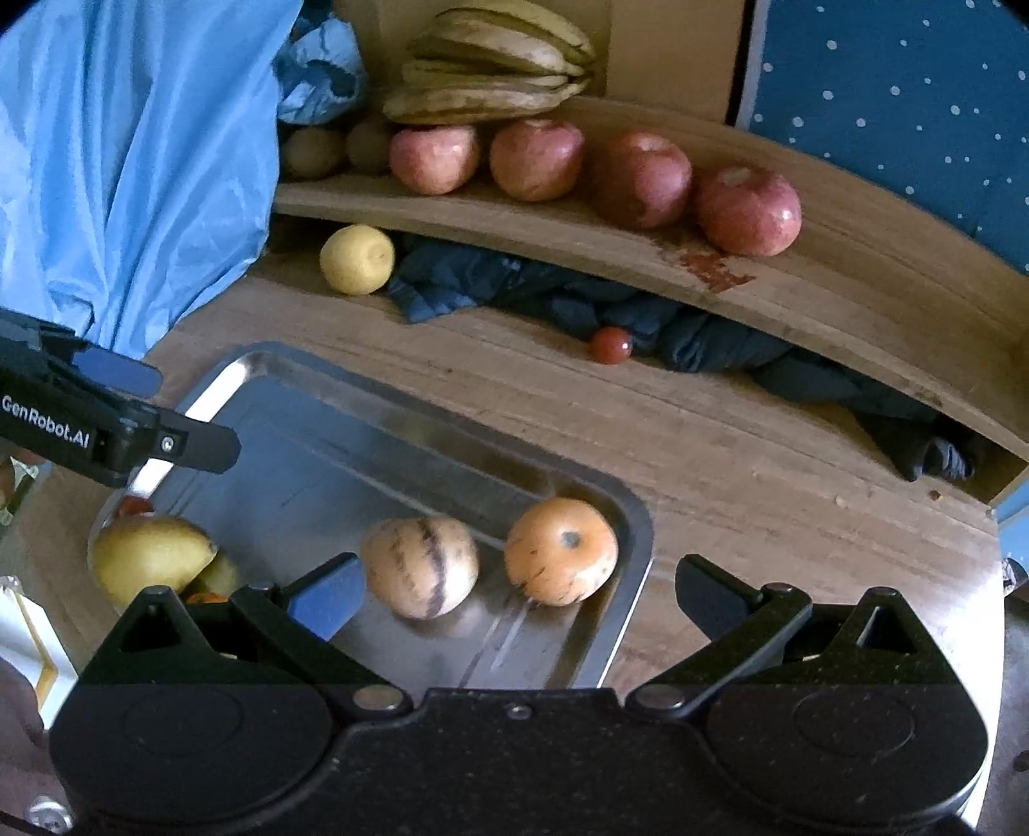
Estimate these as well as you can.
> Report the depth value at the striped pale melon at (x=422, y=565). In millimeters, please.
about 186 millimeters
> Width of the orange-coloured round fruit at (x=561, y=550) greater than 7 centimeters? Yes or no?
no
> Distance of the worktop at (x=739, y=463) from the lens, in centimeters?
about 26.7 centimeters
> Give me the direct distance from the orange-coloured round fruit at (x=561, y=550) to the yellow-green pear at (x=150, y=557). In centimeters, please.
about 20.5 centimeters
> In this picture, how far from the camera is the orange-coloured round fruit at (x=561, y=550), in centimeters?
about 19.7 centimeters
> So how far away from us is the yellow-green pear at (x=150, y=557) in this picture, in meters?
about 0.187 meters
